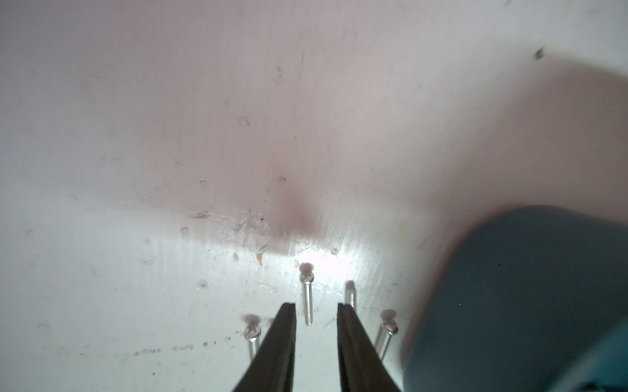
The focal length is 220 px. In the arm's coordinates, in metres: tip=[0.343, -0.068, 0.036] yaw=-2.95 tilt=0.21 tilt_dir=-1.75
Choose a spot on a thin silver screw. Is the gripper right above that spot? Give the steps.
Thin silver screw: pixel (306, 278)
Where the gripper would land: (310, 275)
Gap right in the picture ≈ -0.002 m
Gap up in the picture ≈ -0.002 m
Picture right, in the arm's axes = (cos(yaw), sin(yaw)) = (cos(-2.95), sin(-2.95)) = (-0.982, -0.190)
Picture up, in the arm's axes = (-sin(yaw), cos(yaw)) = (0.190, -0.982)
Move = gap right * picture right + gap up * picture up = -0.002 * (-0.982, -0.190) + (-0.002) * (0.190, -0.982) = (0.002, 0.002) m
New position = tip + move = (0.343, -0.068) + (0.002, 0.002) = (0.345, -0.066) m
Length of the move = sqrt(0.002^2 + 0.002^2) = 0.003 m
Lined up (within 0.02 m)? 0.003 < 0.02, so yes
